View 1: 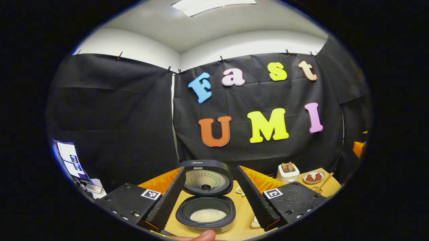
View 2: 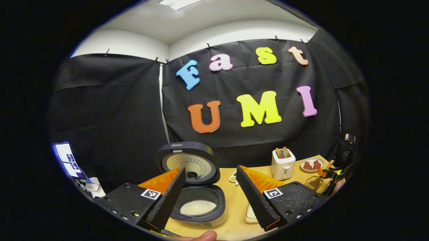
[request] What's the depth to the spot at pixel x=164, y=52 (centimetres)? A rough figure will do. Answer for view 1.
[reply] 132 centimeters.
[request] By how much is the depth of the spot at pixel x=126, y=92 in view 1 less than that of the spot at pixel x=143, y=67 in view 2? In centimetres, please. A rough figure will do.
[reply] 15 centimeters.
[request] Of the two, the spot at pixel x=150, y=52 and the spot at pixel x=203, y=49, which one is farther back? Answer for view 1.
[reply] The spot at pixel x=203, y=49.
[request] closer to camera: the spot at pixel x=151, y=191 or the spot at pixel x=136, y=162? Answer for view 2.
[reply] The spot at pixel x=151, y=191.
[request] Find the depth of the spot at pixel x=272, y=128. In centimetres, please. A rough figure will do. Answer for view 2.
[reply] 71 centimeters.
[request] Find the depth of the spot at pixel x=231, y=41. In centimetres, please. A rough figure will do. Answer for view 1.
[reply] 121 centimeters.
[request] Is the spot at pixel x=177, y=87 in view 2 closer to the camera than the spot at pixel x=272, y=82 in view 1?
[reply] No.
